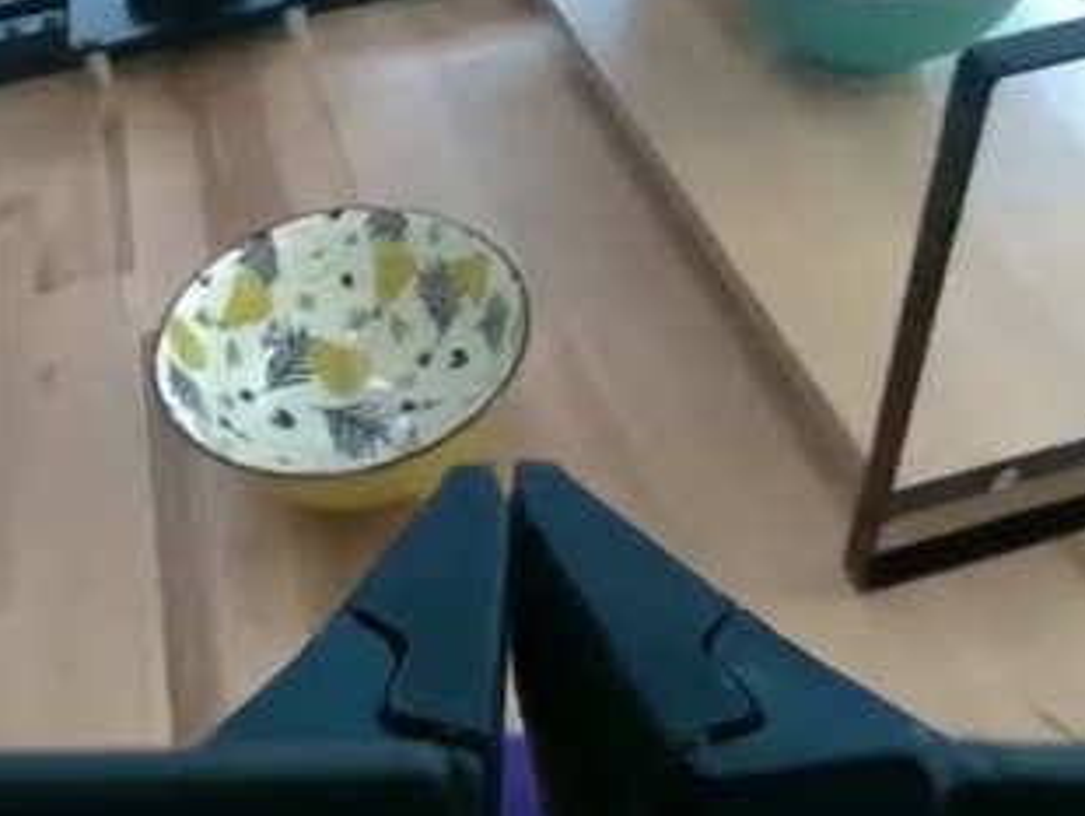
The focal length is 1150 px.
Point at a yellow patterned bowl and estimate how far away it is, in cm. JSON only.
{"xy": [341, 334], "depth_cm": 41.1}
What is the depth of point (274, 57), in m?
0.586
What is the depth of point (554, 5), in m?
0.505
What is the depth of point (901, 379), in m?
0.275
